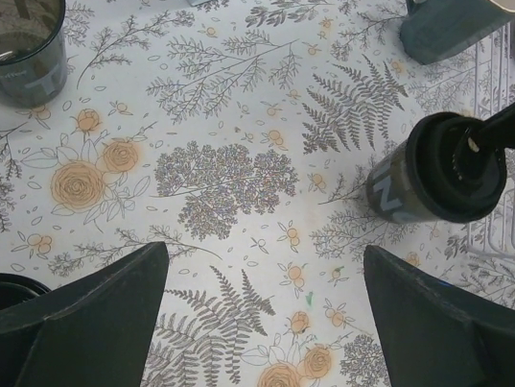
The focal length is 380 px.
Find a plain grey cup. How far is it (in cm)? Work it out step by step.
Pixel: (461, 8)
Opposite edges: (406, 19), (514, 19)
Span in the image = 514 - 406 = 108 px
Real span: about 10.6 cm
Depth = focal length * real span / span in the image = 380 * 10.6 / 108 = 37.3 cm
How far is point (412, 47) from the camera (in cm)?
42.9
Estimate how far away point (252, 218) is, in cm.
34.4
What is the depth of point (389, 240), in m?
0.388
